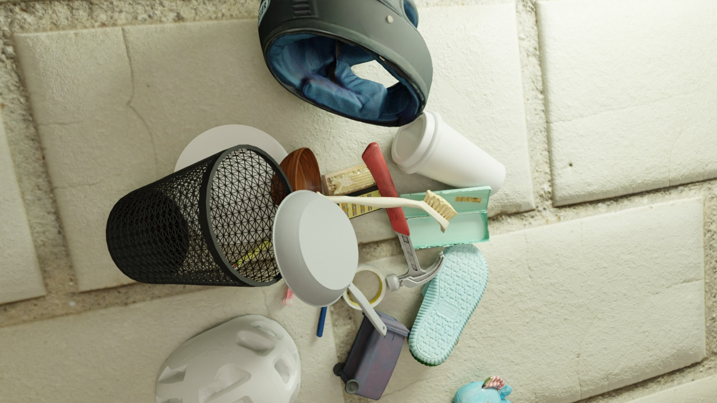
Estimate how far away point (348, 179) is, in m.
1.00
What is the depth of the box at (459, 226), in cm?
105.9
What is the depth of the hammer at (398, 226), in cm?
101.8
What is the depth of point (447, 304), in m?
1.04
